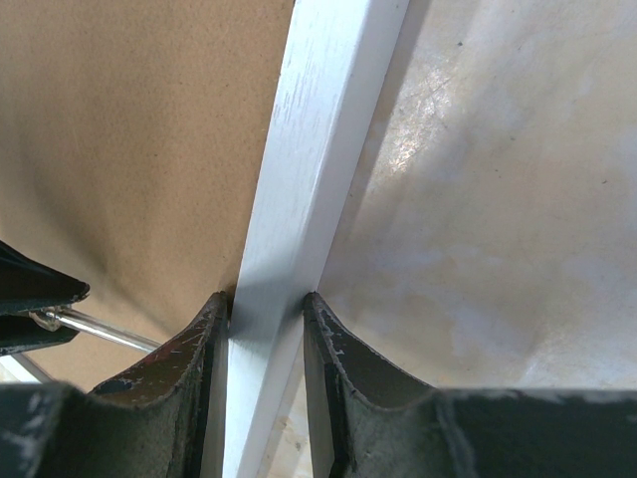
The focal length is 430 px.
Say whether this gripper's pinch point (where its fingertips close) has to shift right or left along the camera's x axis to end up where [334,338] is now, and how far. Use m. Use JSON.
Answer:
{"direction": "right", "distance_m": 0.020}

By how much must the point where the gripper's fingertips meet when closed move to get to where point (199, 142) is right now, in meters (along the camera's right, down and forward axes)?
(-0.025, -0.055, 0.001)

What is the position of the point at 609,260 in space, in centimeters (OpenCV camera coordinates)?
(7.0, 0.5, 11.0)

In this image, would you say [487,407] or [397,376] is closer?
[487,407]

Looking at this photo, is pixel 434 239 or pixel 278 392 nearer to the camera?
pixel 434 239

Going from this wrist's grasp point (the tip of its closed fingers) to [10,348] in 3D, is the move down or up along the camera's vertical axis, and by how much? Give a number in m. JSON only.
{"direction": "down", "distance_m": 0.021}

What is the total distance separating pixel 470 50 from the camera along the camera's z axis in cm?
10.7

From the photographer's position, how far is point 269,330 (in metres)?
0.136

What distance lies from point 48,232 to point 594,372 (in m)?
0.245

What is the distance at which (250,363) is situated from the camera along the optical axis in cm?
14.5

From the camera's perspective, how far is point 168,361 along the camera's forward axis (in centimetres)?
8.5

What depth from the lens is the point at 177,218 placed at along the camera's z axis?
165mm

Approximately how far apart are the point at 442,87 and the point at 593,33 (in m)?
0.032

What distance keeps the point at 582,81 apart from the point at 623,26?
0.46 inches

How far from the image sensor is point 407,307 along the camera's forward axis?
0.457 feet

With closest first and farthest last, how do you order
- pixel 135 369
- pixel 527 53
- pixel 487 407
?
pixel 487 407, pixel 135 369, pixel 527 53

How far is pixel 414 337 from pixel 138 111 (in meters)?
0.128

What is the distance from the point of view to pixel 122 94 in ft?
0.519

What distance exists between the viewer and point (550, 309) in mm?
120

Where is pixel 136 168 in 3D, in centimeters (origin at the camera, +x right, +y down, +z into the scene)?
(-7.4, -2.8, 16.9)

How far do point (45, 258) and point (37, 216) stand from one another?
26 millimetres

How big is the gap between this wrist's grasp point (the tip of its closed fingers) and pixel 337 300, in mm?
23

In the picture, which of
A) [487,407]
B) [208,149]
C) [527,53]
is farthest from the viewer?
[208,149]

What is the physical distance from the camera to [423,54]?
112 mm

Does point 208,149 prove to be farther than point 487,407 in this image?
Yes

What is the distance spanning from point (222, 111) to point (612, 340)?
12.9 centimetres

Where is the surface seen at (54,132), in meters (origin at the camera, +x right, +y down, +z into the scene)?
(-0.123, -0.049, 0.189)
